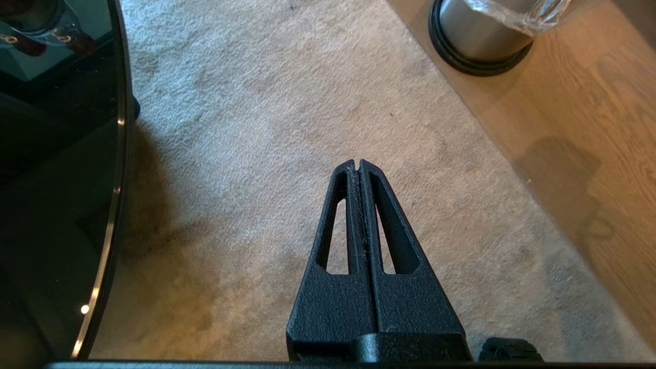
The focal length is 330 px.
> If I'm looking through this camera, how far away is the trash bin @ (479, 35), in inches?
24.8 in
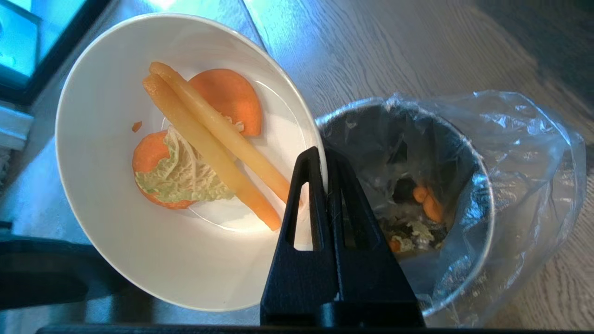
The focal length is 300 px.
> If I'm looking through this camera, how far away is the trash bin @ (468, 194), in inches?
8.9 in
